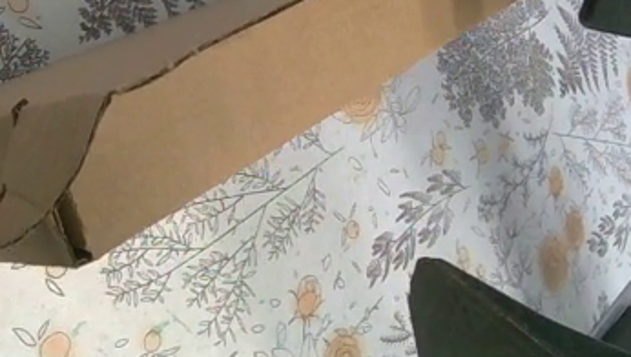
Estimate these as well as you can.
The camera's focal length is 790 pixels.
Q1. Which one's further back, the point at <61, 20> or the point at <181, 141>?
A1. The point at <61, 20>.

Q2. Distance from the point at <181, 141> to the point at <61, 20>?
A2. 160mm.

Q3. The point at <558, 250> and the point at <354, 51>: which is further from the camera?
A3. The point at <558, 250>.

